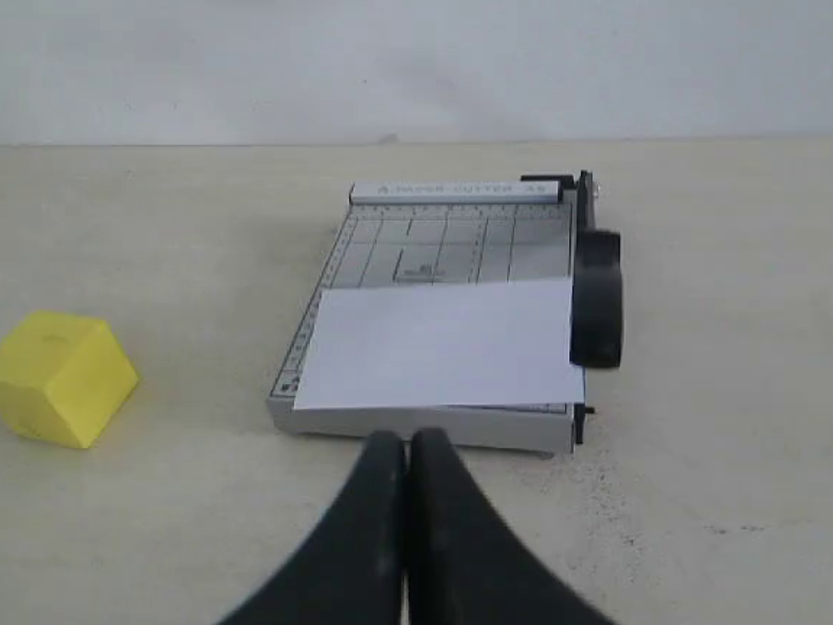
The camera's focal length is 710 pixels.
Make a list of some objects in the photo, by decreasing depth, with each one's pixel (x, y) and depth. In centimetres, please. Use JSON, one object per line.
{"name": "gray paper cutter", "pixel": [533, 226], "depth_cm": 50.8}
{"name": "white paper sheet", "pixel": [478, 344], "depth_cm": 42.6}

